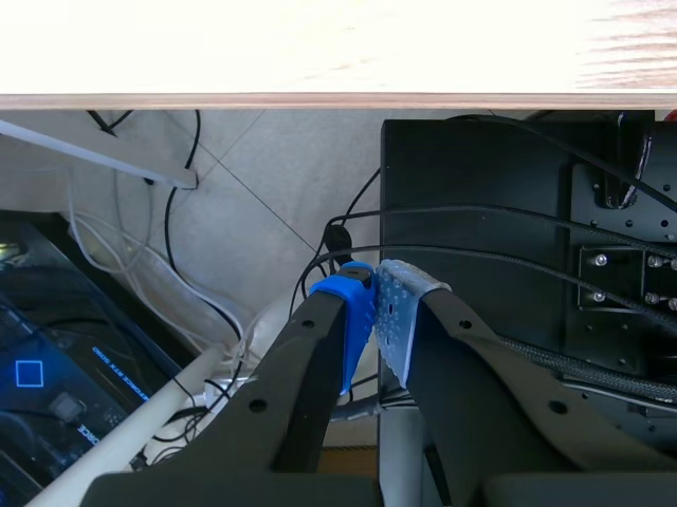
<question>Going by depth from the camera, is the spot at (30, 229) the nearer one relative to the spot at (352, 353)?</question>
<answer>no</answer>
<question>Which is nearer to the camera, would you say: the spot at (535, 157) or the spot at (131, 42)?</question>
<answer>the spot at (131, 42)</answer>
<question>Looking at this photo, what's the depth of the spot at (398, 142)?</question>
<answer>35.4 cm</answer>
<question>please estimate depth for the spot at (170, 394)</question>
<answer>58.2 cm</answer>
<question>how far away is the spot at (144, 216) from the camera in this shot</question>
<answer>86.9 cm</answer>
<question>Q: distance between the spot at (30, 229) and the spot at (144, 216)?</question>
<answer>20.2 cm</answer>
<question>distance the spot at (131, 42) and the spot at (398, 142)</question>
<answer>25.8 cm</answer>
